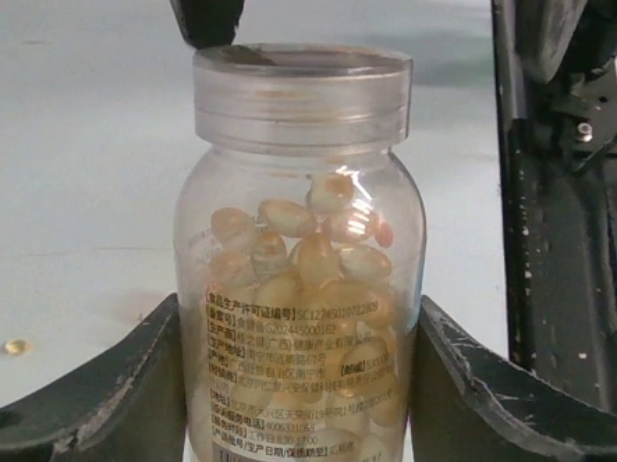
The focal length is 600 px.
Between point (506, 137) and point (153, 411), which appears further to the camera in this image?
point (506, 137)

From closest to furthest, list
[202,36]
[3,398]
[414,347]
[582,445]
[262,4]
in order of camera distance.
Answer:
[582,445] → [414,347] → [202,36] → [3,398] → [262,4]

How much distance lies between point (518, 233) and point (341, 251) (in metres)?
0.342

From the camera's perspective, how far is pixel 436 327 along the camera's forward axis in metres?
0.117

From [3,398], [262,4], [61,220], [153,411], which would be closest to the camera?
[153,411]

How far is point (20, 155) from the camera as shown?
46.0cm

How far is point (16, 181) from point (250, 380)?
40.5cm

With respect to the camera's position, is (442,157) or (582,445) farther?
(442,157)

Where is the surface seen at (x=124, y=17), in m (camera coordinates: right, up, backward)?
(-0.162, 0.188, -0.528)

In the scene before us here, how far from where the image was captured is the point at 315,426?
10.9 cm

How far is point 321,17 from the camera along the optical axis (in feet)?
1.705

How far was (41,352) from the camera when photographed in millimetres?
384

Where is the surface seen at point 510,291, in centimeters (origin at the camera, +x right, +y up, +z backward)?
(13.5, -4.0, -39.8)

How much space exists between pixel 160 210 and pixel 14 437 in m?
0.376

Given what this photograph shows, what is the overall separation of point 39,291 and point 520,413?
1.280ft

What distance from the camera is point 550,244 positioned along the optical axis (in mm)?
406

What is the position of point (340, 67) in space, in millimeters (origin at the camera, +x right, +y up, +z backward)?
(5, 26, -95)

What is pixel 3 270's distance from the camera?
1.357 ft

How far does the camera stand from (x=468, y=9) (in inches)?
20.51

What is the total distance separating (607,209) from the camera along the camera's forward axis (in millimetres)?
415

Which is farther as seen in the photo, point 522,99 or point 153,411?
point 522,99

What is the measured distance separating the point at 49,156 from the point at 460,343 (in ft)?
1.387

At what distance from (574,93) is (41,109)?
41.8cm
